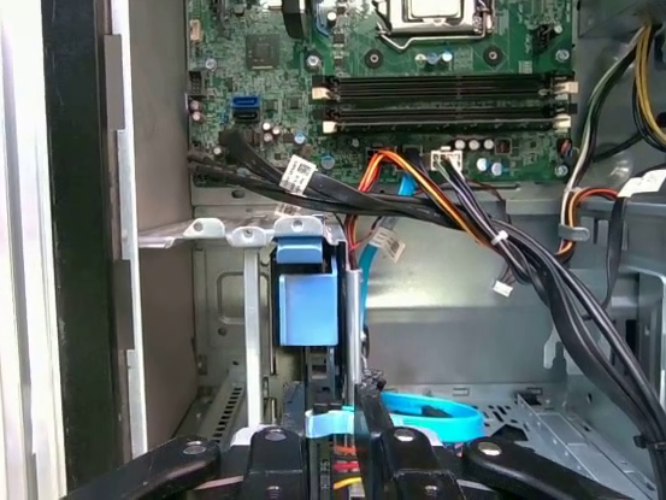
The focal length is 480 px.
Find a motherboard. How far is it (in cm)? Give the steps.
Pixel: (348, 39)
Edges: (188, 52), (572, 52)
Apparent size = 572 - 188 = 384 px
True size ≈ 24.4 cm
Distance from the camera = focal length × true size / apparent size = 480 × 24.4 / 384 = 30.5 cm
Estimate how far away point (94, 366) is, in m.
0.16
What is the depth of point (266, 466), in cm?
9.6
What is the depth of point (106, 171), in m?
0.16
